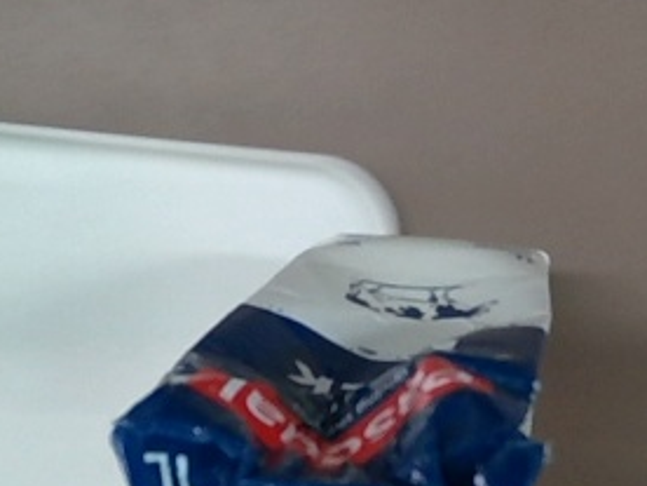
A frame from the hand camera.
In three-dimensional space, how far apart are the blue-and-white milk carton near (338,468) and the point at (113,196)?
about 301mm
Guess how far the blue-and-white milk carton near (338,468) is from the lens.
about 103mm
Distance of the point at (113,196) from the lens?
about 387mm
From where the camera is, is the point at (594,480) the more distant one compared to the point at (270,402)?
yes
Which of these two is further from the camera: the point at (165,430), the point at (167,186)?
the point at (167,186)
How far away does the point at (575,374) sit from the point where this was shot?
about 374mm
